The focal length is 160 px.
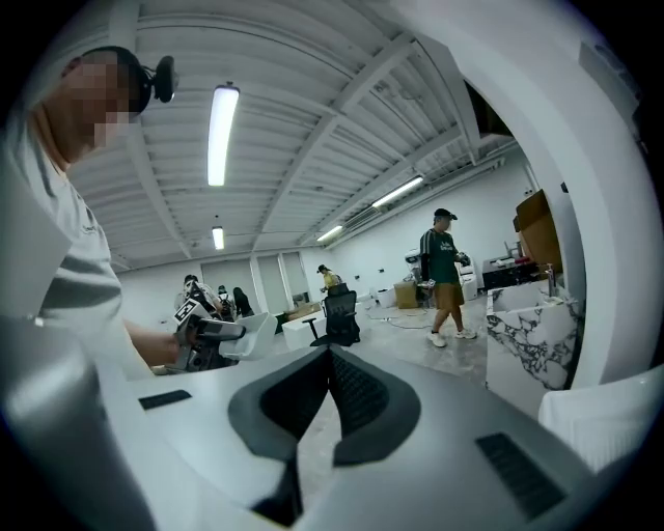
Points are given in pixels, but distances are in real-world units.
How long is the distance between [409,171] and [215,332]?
351.9 centimetres

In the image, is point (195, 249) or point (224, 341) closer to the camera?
point (224, 341)

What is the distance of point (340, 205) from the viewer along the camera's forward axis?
3.683 metres

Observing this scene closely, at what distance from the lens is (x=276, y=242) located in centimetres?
477.1

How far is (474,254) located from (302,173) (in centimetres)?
384.7

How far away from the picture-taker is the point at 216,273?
4.082 metres

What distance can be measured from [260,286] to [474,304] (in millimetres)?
5414

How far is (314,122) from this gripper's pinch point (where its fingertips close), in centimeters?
215.0

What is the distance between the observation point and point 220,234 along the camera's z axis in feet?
8.814

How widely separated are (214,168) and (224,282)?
3.829 meters

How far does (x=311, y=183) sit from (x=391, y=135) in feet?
4.951

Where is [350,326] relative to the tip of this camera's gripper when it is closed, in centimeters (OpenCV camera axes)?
(25.8, 73.9, 194.7)

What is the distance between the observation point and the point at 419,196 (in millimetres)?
3308

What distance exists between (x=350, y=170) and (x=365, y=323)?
312.3 cm

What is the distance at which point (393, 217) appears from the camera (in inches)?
164.75

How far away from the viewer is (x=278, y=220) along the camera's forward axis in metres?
3.627

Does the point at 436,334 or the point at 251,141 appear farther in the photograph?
the point at 436,334

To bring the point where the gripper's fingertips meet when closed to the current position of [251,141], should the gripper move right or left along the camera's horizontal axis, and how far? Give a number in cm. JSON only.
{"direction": "left", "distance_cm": 91.2}

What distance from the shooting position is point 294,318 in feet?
13.790

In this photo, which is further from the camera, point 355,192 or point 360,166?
point 355,192

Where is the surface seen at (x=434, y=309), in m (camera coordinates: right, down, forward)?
(2.131, 0.865, 2.875)

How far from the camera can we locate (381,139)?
1.813 metres

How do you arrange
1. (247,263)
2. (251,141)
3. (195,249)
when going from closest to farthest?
(251,141) < (195,249) < (247,263)

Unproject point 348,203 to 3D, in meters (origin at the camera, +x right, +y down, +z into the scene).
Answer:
(0.383, -1.507, 3.512)

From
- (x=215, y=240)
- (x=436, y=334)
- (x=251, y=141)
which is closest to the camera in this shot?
(x=251, y=141)

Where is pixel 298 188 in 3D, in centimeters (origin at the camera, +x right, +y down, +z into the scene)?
(-60.3, -144.2, 262.3)

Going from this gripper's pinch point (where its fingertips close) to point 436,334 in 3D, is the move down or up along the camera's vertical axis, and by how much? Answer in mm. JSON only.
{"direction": "down", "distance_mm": 787}
